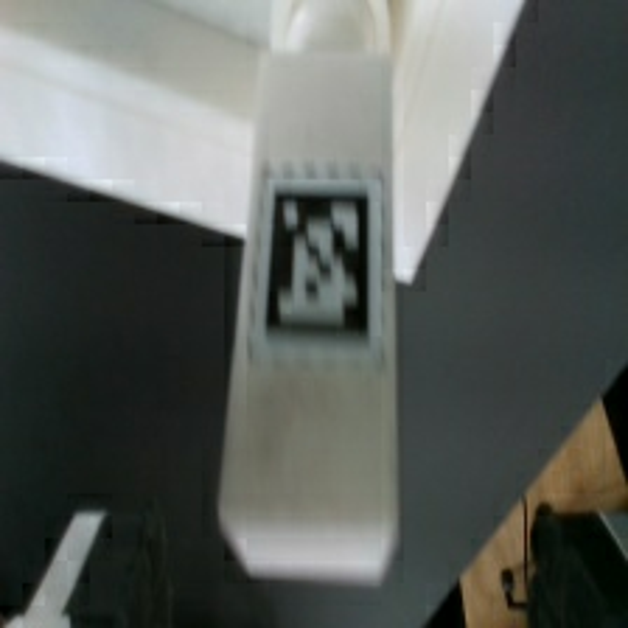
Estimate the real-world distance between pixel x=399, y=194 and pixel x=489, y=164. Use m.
0.052 m.
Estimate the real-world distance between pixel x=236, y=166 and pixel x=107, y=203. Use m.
0.074 m.
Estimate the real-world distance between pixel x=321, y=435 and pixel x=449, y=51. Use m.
0.081 m.
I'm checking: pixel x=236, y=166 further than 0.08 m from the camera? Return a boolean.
True
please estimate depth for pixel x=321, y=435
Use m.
0.077 m.
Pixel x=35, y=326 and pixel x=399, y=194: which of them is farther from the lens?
Pixel x=35, y=326.
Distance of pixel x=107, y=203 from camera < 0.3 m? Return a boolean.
True
